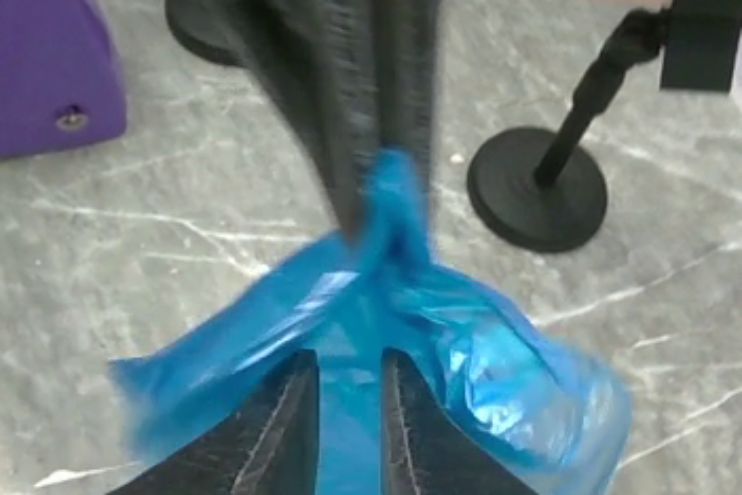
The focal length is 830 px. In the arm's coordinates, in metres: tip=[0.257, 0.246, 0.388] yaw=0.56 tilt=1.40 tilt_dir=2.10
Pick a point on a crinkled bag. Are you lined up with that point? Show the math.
Crinkled bag: at (400, 309)
Going straight down, the gripper lands at: (347, 371)
Offset right in the picture ≈ 0.008 m
Offset up in the picture ≈ 0.007 m
Picture right, in the arm's axes = (cos(yaw), sin(yaw)) = (cos(0.56), sin(0.56)) = (0.847, 0.531)
Picture up, in the arm's axes = (-sin(yaw), cos(yaw)) = (-0.531, 0.847)
Move = offset right * picture right + offset up * picture up = 0.008 * (0.847, 0.531) + 0.007 * (-0.531, 0.847) = (0.003, 0.010) m
Target = tip + move = (0.257, 0.246) + (0.003, 0.010) = (0.260, 0.256) m
Distance to move = sqrt(0.003^2 + 0.010^2) = 0.010 m
Lined up (within 0.02 m)? 0.010 < 0.02, so yes
